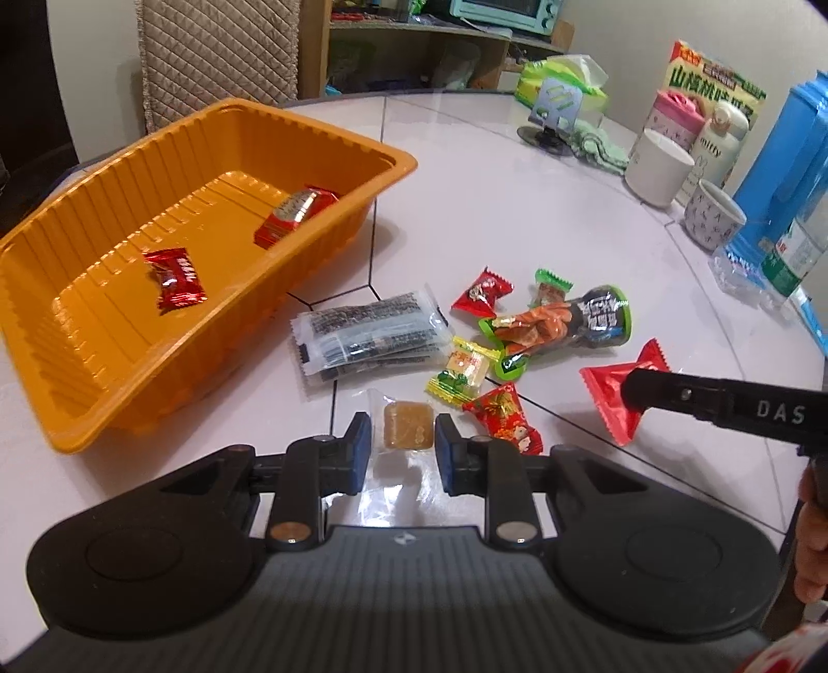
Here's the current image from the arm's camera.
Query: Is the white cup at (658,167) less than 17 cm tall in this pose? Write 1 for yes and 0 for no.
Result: 1
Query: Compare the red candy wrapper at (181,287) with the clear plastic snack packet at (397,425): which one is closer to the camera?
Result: The clear plastic snack packet is nearer the lens.
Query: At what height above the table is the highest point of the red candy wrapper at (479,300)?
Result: It reaches 2.1 cm.
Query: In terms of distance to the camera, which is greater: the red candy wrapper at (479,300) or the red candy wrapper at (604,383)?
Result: The red candy wrapper at (479,300) lies farther out.
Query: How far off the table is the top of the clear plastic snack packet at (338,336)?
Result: It reaches 2.5 cm.
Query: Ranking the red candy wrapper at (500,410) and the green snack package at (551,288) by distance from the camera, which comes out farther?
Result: I think the green snack package.
